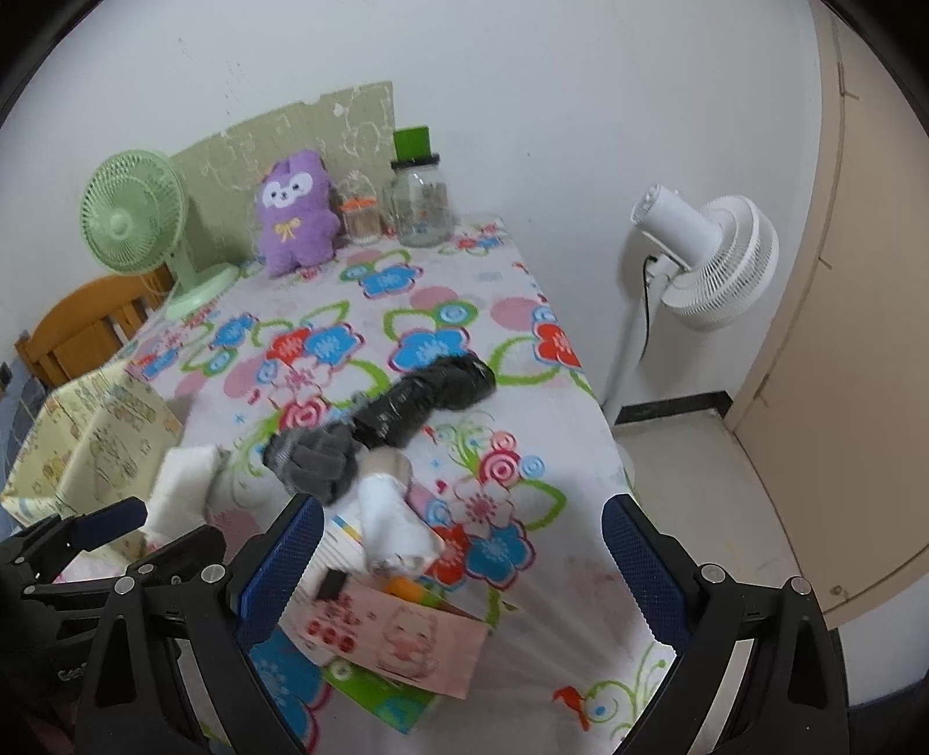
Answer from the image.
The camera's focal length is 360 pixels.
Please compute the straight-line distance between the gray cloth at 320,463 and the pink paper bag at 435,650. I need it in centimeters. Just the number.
13.3
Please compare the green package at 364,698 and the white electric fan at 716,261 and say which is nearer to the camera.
green package
